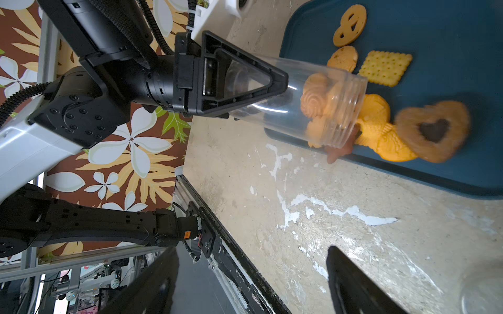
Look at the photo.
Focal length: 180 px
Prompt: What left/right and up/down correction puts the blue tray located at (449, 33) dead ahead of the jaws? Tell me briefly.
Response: Move the gripper 19.2 cm right and 11.1 cm up.

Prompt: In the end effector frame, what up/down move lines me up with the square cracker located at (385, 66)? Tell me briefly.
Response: Around 8.4 cm up, I think.

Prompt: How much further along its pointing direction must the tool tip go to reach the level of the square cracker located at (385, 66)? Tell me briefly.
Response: I'd say 16.3 cm.

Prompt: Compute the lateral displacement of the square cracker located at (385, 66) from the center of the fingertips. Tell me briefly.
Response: Roughly 15.3 cm right for the square cracker located at (385, 66).

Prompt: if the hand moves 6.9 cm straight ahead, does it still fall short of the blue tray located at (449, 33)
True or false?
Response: True

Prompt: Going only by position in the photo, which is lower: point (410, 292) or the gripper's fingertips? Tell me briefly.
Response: Point (410, 292) is lower in the photo.

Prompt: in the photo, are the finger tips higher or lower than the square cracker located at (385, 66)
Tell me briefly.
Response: In the photo, the finger tips appear lower than the square cracker located at (385, 66).

